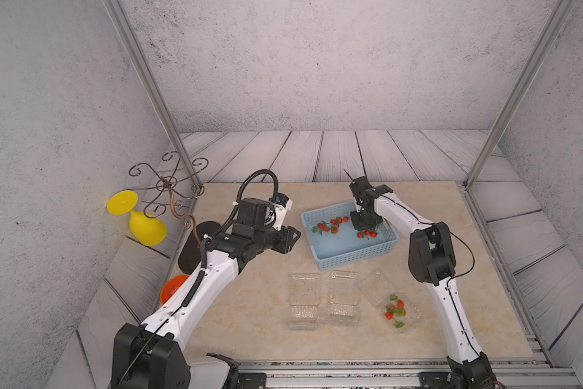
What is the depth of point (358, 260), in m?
0.979
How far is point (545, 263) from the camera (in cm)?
87.3
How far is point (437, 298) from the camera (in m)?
0.660
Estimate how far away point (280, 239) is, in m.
0.724
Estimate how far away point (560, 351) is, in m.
0.813
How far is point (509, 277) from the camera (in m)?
1.002
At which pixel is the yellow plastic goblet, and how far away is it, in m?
(147, 227), 0.793 m
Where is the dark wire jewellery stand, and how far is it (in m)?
(169, 181), 0.802 m
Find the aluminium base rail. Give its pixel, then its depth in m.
(288, 381), 0.764 m
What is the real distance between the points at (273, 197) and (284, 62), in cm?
47.3
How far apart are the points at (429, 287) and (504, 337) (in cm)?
38.0
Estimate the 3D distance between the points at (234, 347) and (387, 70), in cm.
95.6
